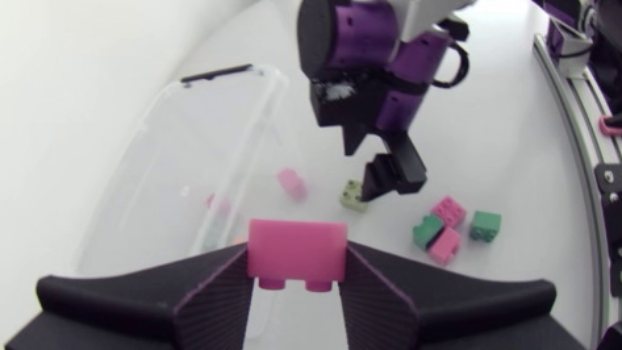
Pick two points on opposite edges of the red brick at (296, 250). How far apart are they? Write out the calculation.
Actual size ≈ 2.0 cm
Edges: (295, 280), (298, 222)
Apparent size = √((298 - 295)² + (280 - 222)²) = 58 px
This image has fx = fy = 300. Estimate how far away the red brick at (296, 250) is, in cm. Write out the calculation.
Distance from the camera = focal length × actual size / apparent size = 300 × 2.0 / 58 = 10.3 cm
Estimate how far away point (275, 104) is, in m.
0.27
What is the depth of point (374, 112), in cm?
24.6
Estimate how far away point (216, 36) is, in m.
0.83
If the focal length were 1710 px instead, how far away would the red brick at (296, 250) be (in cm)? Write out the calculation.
Distance from the camera = focal length × actual size / apparent size = 1710 × 2.0 / 58 = 59.0 cm
